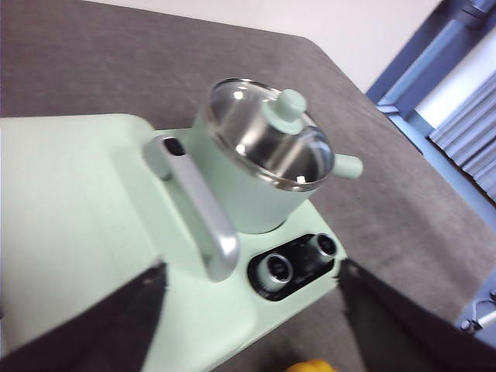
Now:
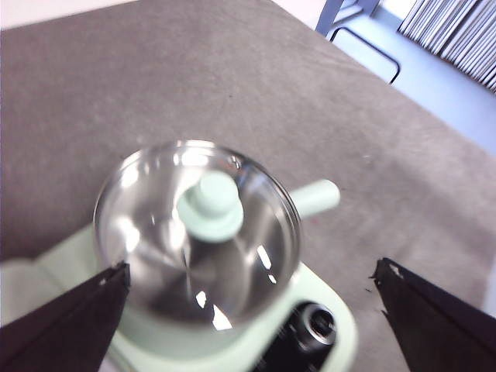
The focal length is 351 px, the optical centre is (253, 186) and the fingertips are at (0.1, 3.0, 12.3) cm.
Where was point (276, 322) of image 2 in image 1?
[291, 235]
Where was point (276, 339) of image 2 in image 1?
[289, 244]
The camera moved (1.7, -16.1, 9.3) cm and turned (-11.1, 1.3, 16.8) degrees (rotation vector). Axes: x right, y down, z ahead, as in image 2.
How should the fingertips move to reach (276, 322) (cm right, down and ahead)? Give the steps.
Same point in image 1: (291, 235)
Lens distortion: small
Corrected for the turn = (291, 235) rotated by (11.1, -1.3, -16.8) degrees = (285, 156)
Shift in y = 156 - 322 = -166 px
Pixels from centre = 156 - 186 = -30 px
Depth = (focal length × move down - pixels from centre × move ahead) / shift = (351 × (-16.1) - (-30) × 9.3) / (-166) = (-5651.1 - (-279)) / (-166) = -5372.1 / (-166) = 32.4 cm
Right of the camera = (x - centre x) × depth / focal length = (276 - 253) × 32.4 / 351 = 2.1 cm
Down from the camera = (y - centre y) × depth / focal length = (322 - 186) × 32.4 / 351 = 12.6 cm
From the fingertips = (right, down, depth) - fingertips = (2.1, 12.6, 32.4) - (0.1, 3.0, 12.3) = (2.0, 9.6, 20.1) cm
Would closing now pinch that exact spot? no
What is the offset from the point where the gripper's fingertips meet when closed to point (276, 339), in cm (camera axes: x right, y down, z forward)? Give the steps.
Same point in image 1: (289, 244)
Lens distortion: small
Corrected for the turn = (289, 244) rotated by (11.1, -1.3, -16.8) degrees = (286, 165)
Shift in y = 165 - 339 = -174 px
Pixels from centre = 165 - 186 = -21 px
Depth = (focal length × move down - pixels from centre × move ahead) / shift = (351 × (-16.1) - (-21) × 9.3) / (-174) = (-5651.1 - (-195.3)) / (-174) = -5455.8 / (-174) = 31.4 cm
Right of the camera = (x - centre x) × depth / focal length = (276 - 253) × 31.4 / 351 = 2.1 cm
Down from the camera = (y - centre y) × depth / focal length = (339 - 186) × 31.4 / 351 = 13.7 cm
From the fingertips = (right, down, depth) - fingertips = (2.1, 13.7, 31.4) - (0.1, 3.0, 12.3) = (2.0, 10.7, 19.1) cm
Would closing now pinch that exact spot? no
